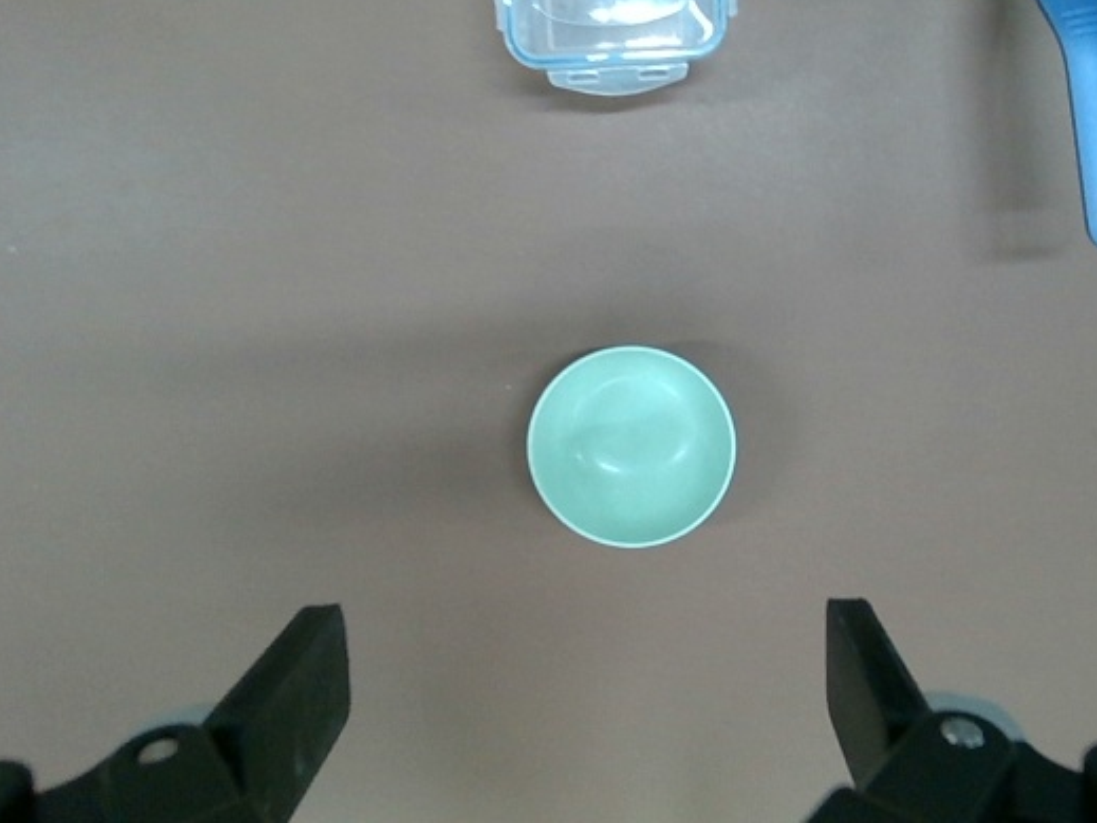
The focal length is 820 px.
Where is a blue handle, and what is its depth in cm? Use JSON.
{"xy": [1091, 83], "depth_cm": 45.1}
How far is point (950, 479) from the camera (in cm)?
58.3
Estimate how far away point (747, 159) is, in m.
0.553
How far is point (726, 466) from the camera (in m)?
0.539
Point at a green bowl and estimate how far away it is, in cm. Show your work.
Position in the image: (630, 443)
Endpoints: (527, 446), (736, 446)
Apparent size = 736 - 527 = 209 px
Actual size ≈ 13.8 cm
Distance = focal length · actual size / apparent size = 820 · 13.8 / 209 = 54.1 cm
